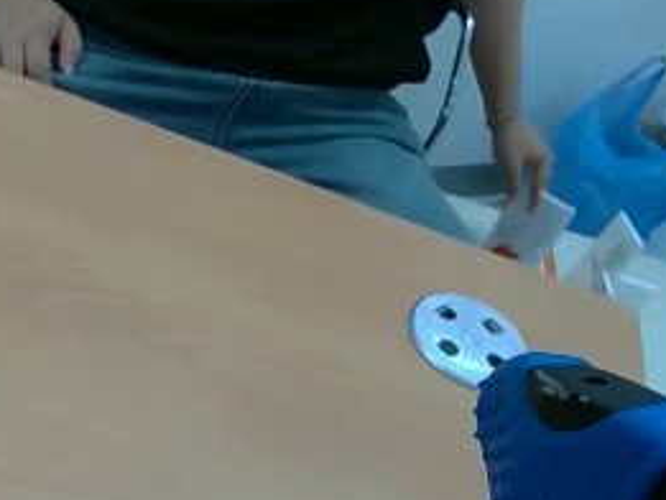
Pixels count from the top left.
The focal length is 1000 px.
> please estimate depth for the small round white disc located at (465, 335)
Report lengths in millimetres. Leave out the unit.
596
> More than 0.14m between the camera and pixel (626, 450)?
No.
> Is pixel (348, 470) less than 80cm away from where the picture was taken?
Yes.
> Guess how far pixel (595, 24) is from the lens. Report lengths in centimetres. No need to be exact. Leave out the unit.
197
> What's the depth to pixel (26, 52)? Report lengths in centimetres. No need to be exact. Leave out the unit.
80
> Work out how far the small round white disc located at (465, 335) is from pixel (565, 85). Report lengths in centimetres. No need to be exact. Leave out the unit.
155
